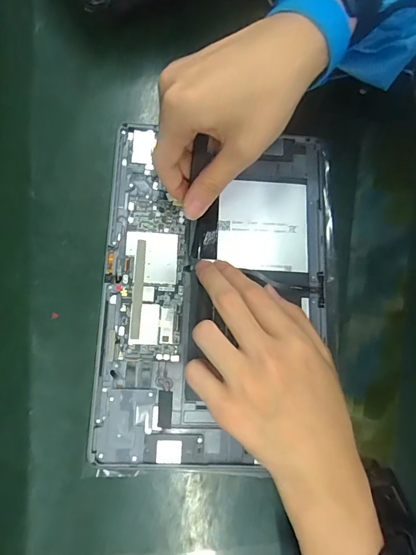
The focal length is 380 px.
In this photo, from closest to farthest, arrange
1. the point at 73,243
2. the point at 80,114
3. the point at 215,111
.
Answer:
the point at 215,111 < the point at 73,243 < the point at 80,114

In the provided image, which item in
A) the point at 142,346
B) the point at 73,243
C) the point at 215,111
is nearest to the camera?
the point at 215,111

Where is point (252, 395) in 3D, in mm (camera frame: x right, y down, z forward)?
(26, 69, 223)

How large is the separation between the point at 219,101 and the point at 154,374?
183 millimetres

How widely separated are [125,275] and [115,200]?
60mm

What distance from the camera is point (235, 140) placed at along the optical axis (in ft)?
0.778

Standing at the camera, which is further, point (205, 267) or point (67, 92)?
point (67, 92)

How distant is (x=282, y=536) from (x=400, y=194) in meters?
0.346

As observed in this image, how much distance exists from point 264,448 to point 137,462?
0.088 meters

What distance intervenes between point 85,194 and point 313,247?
0.191 meters

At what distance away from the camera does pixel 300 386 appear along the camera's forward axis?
226 mm

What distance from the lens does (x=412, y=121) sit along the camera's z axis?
37.1cm

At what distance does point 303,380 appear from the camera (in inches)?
8.94

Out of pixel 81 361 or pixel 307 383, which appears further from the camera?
pixel 81 361

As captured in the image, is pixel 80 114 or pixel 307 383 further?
pixel 80 114

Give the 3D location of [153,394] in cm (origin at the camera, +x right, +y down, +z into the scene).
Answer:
(-3.8, 8.2, 26.9)

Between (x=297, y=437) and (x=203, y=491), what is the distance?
3.92 inches

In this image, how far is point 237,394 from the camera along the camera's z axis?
8.92 inches

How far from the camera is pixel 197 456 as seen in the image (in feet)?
0.861

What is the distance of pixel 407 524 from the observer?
255mm

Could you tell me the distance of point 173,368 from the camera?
0.274m

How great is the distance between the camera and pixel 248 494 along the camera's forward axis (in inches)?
11.26

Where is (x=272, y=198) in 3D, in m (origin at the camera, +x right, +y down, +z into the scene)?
(0.051, -0.063, 0.306)
